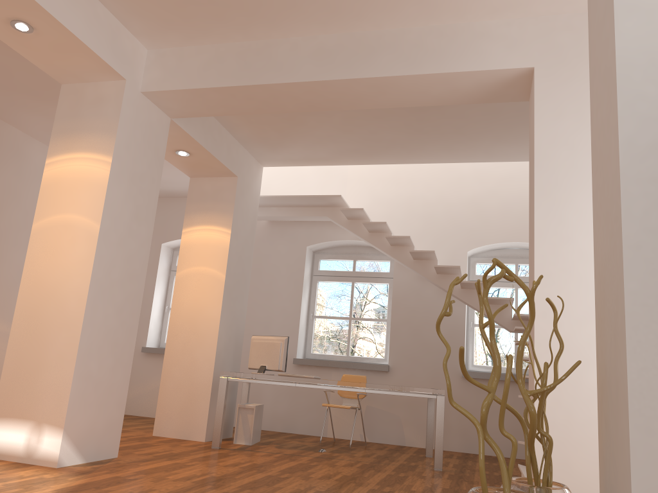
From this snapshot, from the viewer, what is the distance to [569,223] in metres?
3.66

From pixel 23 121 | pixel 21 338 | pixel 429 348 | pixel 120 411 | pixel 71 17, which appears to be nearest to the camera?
pixel 71 17

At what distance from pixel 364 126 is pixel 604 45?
4619 millimetres

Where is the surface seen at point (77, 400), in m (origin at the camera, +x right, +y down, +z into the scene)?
(-1.83, 1.13, 4.15)

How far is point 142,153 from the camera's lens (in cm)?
487

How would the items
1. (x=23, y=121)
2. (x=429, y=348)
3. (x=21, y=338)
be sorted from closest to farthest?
(x=21, y=338) → (x=23, y=121) → (x=429, y=348)

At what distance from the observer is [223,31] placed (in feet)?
14.9

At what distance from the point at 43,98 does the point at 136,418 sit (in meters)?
4.49

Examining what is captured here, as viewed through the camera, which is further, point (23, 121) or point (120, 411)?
point (23, 121)

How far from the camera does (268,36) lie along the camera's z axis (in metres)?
4.57

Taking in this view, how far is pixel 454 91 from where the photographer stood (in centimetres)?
439

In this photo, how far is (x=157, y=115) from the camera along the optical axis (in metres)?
5.08

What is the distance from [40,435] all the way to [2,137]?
162 inches

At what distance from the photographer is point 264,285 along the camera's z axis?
27.5 feet

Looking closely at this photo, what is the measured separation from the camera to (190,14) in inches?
172

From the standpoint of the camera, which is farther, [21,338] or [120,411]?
[120,411]

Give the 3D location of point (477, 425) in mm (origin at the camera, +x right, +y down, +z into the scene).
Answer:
(334, 403, 1278)

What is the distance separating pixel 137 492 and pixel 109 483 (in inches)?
12.0

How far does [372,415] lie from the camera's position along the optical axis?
24.7 ft

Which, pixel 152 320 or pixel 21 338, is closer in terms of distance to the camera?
pixel 21 338

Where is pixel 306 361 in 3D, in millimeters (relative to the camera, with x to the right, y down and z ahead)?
(-315, 1592, 7865)

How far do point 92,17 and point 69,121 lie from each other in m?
0.90

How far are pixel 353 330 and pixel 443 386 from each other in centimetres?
284
